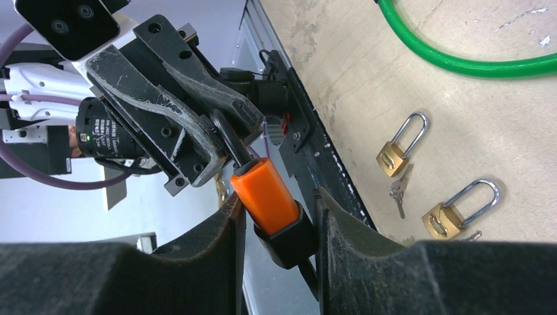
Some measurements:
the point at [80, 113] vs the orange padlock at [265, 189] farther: the point at [80, 113]
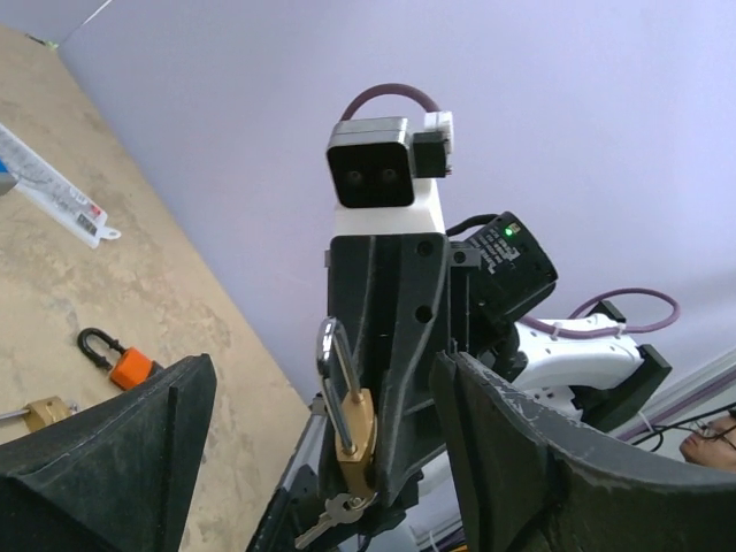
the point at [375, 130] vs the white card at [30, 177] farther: the white card at [30, 177]
